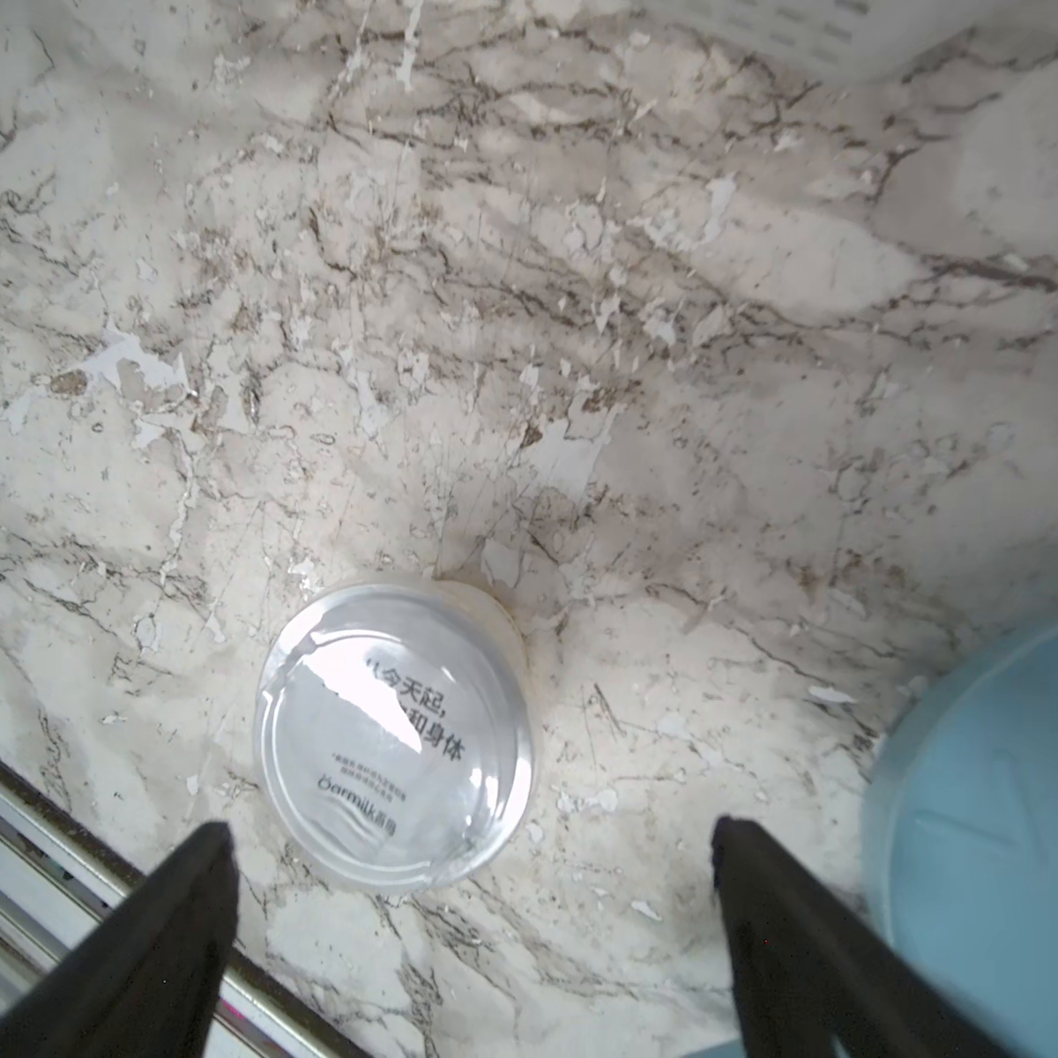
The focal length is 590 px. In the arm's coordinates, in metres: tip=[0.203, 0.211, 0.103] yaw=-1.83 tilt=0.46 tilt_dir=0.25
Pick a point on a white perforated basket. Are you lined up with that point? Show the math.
White perforated basket: pixel (847, 41)
Going straight down, the gripper lands at: (506, 754)
Gap right in the image ≈ 0.079 m
Gap up in the image ≈ 0.164 m
Image right, in the arm's axes = (cos(yaw), sin(yaw)) = (cos(-1.83), sin(-1.83)) = (-0.256, -0.967)
Image up, in the arm's axes = (-sin(yaw), cos(yaw)) = (0.967, -0.256)
Move = gap right · image right + gap up · image up = 0.079 · (-0.256, -0.967) + 0.164 · (0.967, -0.256) = (0.138, -0.118) m
Goal = tip + move = (0.203, 0.211) + (0.138, -0.118) = (0.341, 0.093) m
Length of the move = √(0.138² + (-0.118)²) = 0.182 m
Lined up (within 0.02 m)? 0.182 ≥ 0.02, so no
